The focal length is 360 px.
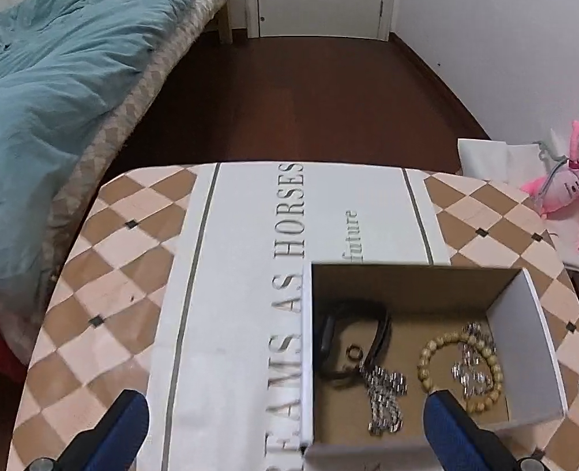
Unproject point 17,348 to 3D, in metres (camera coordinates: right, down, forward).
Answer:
(-0.363, 0.134, 0.350)

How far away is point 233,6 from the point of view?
191.2cm

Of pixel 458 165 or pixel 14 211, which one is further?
pixel 458 165

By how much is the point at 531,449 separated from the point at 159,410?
1.010 feet

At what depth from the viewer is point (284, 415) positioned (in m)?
0.233

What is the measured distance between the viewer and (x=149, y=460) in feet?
0.670

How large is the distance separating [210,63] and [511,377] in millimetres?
2004

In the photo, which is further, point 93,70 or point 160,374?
point 93,70

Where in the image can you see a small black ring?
[354, 352]

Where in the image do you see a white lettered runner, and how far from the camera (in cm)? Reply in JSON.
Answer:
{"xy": [258, 303], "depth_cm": 29.6}

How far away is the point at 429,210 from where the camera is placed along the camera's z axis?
0.376 m

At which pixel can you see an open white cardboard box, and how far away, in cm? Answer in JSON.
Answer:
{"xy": [526, 355], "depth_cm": 21.7}

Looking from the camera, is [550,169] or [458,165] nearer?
[550,169]

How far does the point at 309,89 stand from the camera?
1.530m

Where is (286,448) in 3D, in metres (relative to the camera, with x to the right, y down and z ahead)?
(-0.002, 0.148, 0.217)

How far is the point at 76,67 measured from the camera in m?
0.439

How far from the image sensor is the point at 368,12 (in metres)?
1.970

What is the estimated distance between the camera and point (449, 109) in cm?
148.8

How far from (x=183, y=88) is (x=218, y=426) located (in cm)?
167.0

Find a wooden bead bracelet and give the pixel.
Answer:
(439, 355)

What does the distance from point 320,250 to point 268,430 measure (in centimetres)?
17.2
